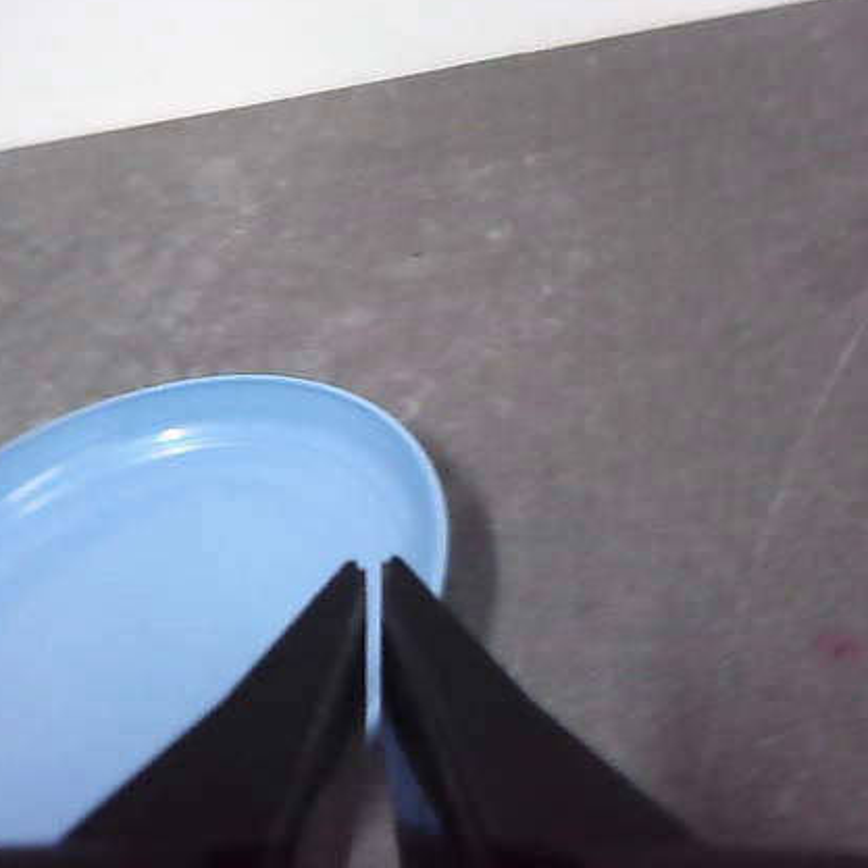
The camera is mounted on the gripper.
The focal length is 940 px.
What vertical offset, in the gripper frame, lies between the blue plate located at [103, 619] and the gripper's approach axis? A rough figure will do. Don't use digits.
down eleven centimetres

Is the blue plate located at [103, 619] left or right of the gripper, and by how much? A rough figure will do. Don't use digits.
left eight centimetres

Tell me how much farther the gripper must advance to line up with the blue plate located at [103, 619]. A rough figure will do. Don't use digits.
fourteen centimetres

